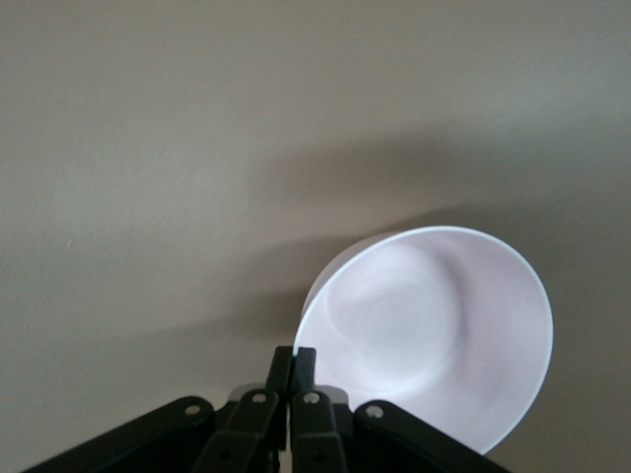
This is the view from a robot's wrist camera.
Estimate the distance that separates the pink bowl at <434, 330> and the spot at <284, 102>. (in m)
0.155
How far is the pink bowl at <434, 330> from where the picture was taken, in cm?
21.8
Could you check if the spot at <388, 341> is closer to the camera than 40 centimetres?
yes
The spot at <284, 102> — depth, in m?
0.214
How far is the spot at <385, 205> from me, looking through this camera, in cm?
22.3
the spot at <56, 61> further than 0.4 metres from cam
no
